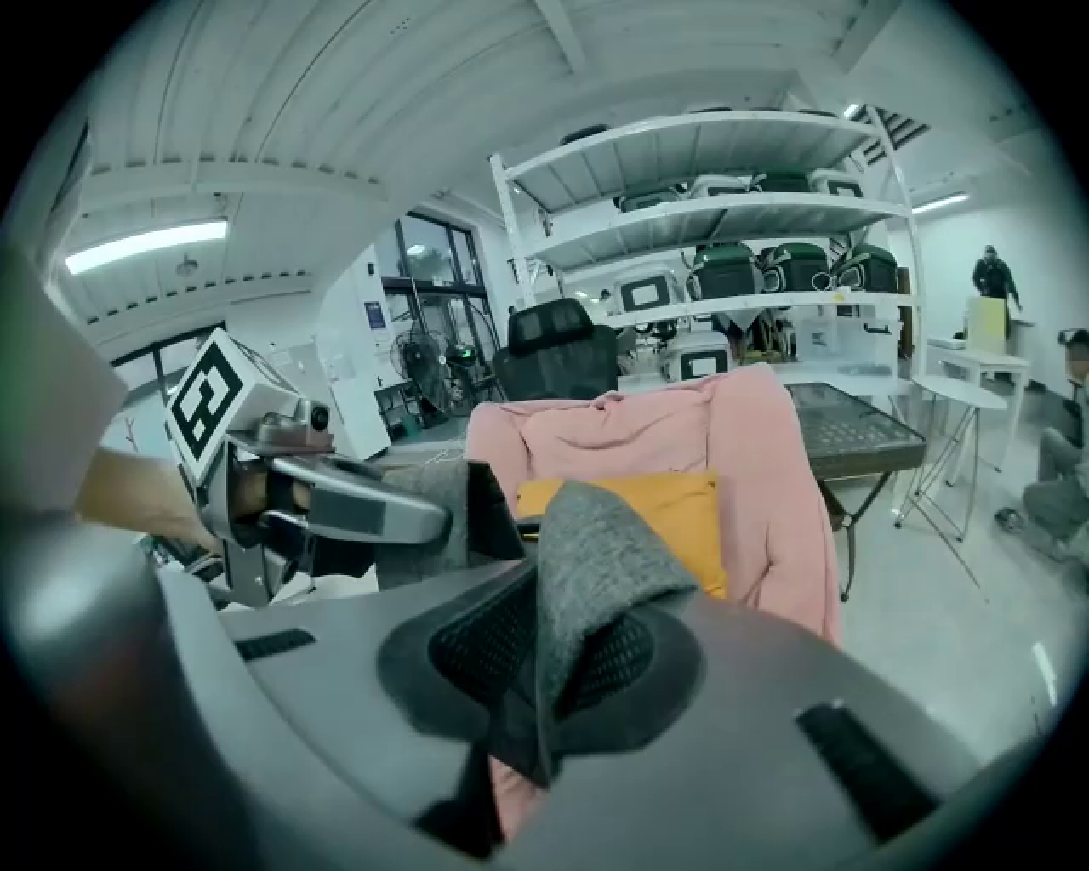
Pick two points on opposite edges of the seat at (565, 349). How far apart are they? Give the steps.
Actual size ≈ 50.1 cm
Edge pixels: (498, 351), (616, 348)
Apparent size = √((616 - 498)² + (351 - 348)²) = 118 px
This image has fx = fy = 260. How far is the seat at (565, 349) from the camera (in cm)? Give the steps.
Depth = focal length · actual size / apparent size = 260 · 50.1 / 118 = 110.4 cm
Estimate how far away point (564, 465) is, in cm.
51.3
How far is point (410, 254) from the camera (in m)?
4.448
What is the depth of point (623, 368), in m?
1.959
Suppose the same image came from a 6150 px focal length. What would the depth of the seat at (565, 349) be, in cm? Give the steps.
Depth = focal length · actual size / apparent size = 6150 · 50.1 / 118 = 2611.1 cm
